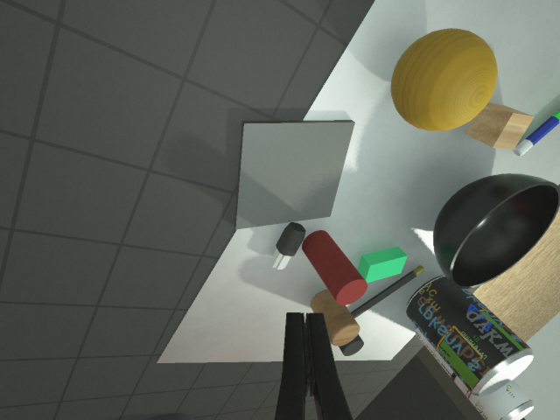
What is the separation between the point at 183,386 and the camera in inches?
13.00

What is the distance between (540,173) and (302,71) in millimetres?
313

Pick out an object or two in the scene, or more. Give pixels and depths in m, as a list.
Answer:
- plug (288, 245): 0.253 m
- tile (289, 170): 0.226 m
- ball (444, 80): 0.177 m
- cylinder (334, 268): 0.246 m
- block (381, 263): 0.315 m
- bowl (496, 230): 0.351 m

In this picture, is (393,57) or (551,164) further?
(551,164)

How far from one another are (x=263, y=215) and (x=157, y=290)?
96 millimetres

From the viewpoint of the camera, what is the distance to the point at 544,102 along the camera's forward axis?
0.973 feet

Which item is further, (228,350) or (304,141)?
(228,350)

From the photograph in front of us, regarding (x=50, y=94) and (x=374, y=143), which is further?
(x=374, y=143)

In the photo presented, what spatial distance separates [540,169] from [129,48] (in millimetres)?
396

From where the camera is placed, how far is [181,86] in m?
0.176

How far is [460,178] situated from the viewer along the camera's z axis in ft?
1.024

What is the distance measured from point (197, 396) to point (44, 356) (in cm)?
16.2

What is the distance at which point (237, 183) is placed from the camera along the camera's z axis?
0.221 metres

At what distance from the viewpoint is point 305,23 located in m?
0.182

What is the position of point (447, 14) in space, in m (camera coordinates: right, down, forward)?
(0.104, -0.121, 0.211)

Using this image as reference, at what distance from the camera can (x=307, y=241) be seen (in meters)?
0.273

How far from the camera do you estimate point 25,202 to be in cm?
17.8

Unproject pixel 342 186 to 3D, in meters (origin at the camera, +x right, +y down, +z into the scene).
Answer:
(0.048, -0.018, 0.260)
